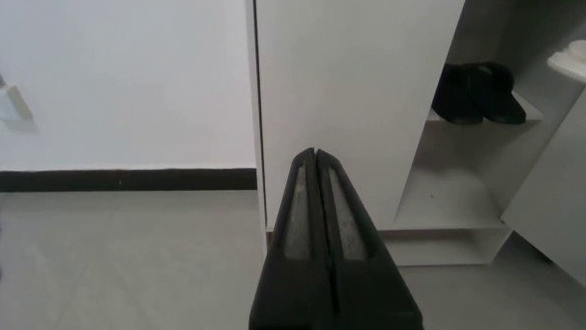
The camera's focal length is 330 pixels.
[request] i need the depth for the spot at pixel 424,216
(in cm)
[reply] 65.1
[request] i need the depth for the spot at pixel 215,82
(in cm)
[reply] 70.0
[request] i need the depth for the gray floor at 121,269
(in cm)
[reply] 70.0
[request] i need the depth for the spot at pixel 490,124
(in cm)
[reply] 69.8
